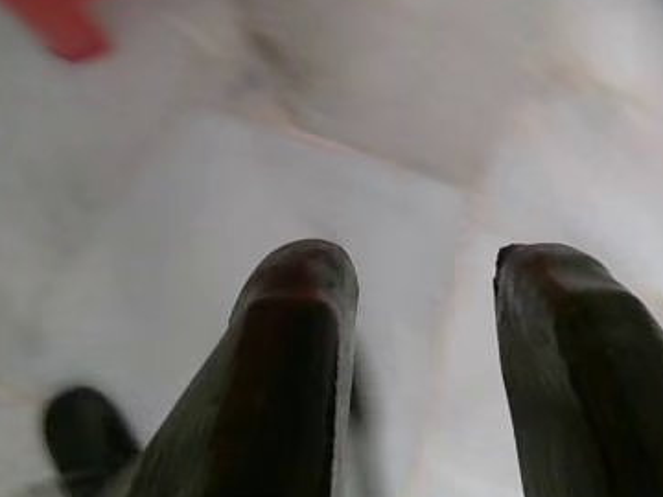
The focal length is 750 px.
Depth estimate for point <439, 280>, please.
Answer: Around 63.6 centimeters.
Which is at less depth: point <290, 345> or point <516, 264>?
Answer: point <290, 345>
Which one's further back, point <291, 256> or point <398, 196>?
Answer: Point <398, 196> is the more distant one.
